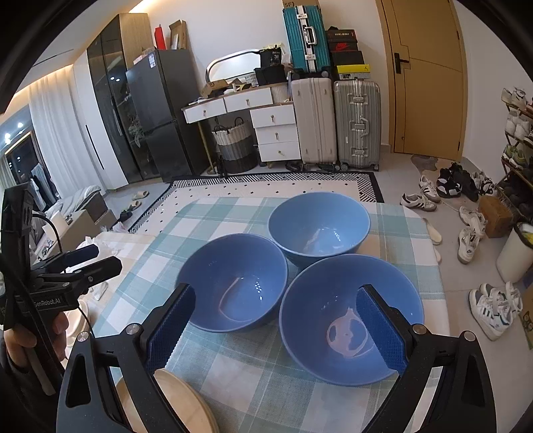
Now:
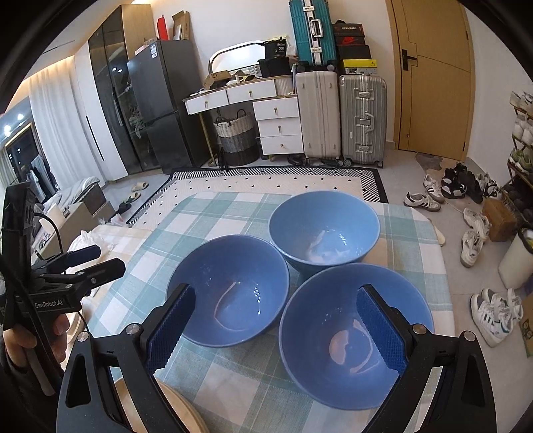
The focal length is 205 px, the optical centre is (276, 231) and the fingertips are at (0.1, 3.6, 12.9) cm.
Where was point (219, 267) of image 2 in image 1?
[223, 264]
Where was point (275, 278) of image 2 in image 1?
[275, 271]
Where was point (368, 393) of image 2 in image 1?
[366, 373]
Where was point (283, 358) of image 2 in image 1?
[285, 343]
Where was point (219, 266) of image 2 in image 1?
[222, 263]
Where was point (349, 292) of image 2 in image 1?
[344, 282]
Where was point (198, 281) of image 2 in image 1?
[203, 278]
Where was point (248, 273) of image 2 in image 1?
[250, 269]
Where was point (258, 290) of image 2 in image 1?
[259, 283]
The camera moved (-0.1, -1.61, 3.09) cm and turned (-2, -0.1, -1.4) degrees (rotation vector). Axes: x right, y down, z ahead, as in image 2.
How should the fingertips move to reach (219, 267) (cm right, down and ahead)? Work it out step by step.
Same point in image 1: (223, 264)
Lens distortion: small
With the camera's turn undone = (223, 264) rotated by (2, 0.1, 1.4) degrees = (223, 255)
Disparity in y = 255 - 267 = -12 px
Pixels from centre = 255 - 231 = 24 px
Depth = (focal length * move down - pixels from centre * move ahead) / disparity = (205 * (-1.61) - 24 * 3.09) / (-12) = (-330.05 - 74.16) / (-12) = -404.21 / (-12) = 33.7 cm
Right of the camera ~ -9.7 cm
Down from the camera ~ 6.2 cm
Offset = (right, down, depth) - fingertips = (-9.7, 6.2, 33.7) - (0.1, 3.6, 12.9) = (-9.8, 2.6, 20.8) cm
Between the fingers? no
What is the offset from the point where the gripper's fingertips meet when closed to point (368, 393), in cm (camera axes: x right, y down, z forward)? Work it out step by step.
Same point in image 1: (366, 373)
Lens distortion: too large to triangulate
Estimated depth ~ 15.8 cm
Right of the camera ~ 10.4 cm
Down from the camera ~ 18.4 cm
Offset = (right, down, depth) - fingertips = (10.4, 18.4, 15.8) - (0.1, 3.6, 12.9) = (10.3, 14.8, 2.9) cm
Between the fingers? no
